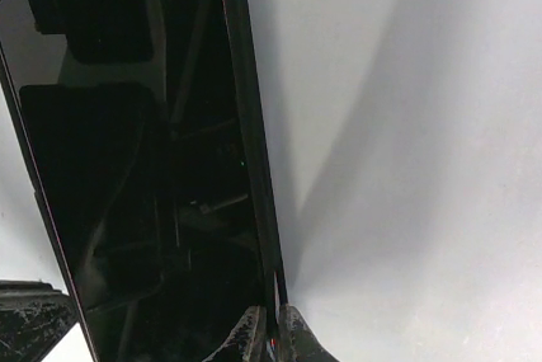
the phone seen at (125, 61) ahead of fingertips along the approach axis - 0.041m.
